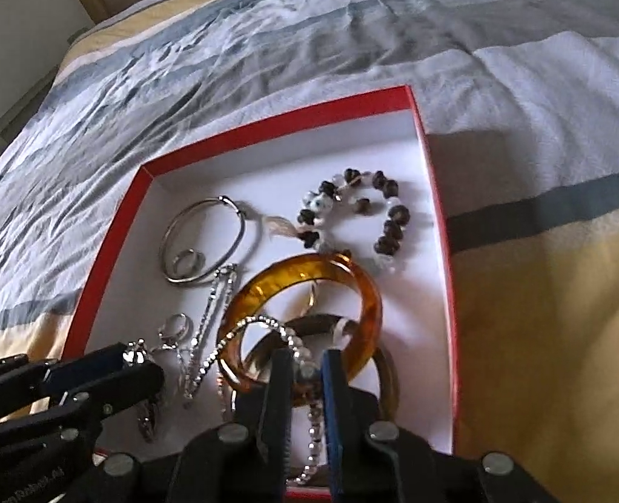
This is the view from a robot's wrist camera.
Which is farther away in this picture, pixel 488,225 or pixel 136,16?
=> Pixel 136,16
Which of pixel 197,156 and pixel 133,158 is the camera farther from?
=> Pixel 133,158
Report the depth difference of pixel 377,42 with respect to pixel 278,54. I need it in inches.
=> -2.8 in
